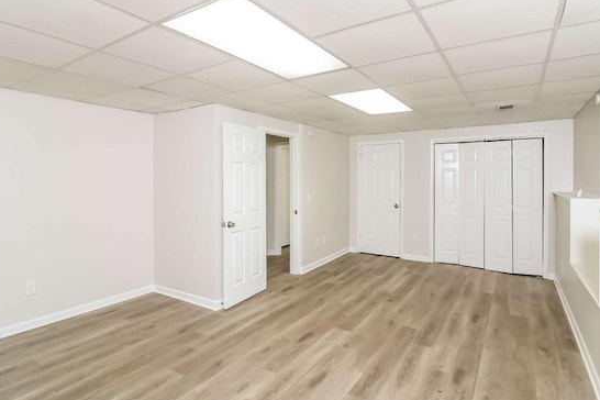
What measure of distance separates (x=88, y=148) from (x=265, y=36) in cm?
284

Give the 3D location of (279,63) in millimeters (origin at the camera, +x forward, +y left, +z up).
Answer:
(2495, 152, 1066)

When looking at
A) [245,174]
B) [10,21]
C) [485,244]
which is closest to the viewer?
[10,21]

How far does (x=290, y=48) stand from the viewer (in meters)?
2.21

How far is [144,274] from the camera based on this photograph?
4.39 m

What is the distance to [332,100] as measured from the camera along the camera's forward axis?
141 inches

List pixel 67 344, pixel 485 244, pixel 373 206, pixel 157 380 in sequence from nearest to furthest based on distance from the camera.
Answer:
pixel 157 380, pixel 67 344, pixel 485 244, pixel 373 206

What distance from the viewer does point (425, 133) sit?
5.58m

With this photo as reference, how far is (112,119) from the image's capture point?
3.99 meters

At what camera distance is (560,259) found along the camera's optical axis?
3945 millimetres

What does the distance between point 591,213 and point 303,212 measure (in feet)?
11.6

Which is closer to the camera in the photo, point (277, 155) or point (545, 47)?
point (545, 47)

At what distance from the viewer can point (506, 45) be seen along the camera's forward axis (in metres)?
2.05

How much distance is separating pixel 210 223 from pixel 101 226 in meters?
1.30

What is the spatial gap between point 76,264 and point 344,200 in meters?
4.32

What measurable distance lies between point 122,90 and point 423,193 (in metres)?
4.75

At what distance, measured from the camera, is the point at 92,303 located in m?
3.87

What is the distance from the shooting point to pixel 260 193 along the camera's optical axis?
437 cm

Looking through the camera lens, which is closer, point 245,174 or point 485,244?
point 245,174

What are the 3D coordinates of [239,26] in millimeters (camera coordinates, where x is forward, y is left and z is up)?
(1923, 359, 1034)

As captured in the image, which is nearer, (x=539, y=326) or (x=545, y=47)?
(x=545, y=47)

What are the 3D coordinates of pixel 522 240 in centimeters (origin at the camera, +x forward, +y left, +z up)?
(488, -350, -63)

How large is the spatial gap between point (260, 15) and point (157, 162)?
10.2 ft
